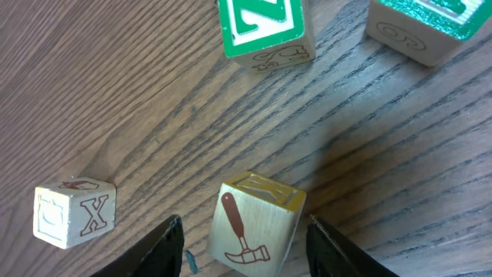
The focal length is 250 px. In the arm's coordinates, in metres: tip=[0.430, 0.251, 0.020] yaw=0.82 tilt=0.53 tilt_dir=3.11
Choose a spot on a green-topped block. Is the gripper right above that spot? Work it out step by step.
Green-topped block: pixel (430, 23)
Where the gripper would land: (242, 228)
Gap right in the picture ≈ 0.057 m
Gap up in the picture ≈ 0.067 m
Picture right, in the arm's axes = (cos(yaw), sin(yaw)) = (cos(0.82), sin(0.82)) = (0.682, 0.731)
Picture up, in the arm's axes = (-sin(yaw), cos(yaw)) = (-0.731, 0.682)
Move = gap right · picture right + gap up · picture up = 0.057 · (0.682, 0.731) + 0.067 · (-0.731, 0.682) = (-0.010, 0.087) m
New position = tip + move = (0.430, 0.251) + (-0.010, 0.087) = (0.420, 0.338) m
Length of the move = √((-0.010)² + 0.087²) = 0.088 m
Lined up (within 0.02 m)? 0.088 ≥ 0.02, so no
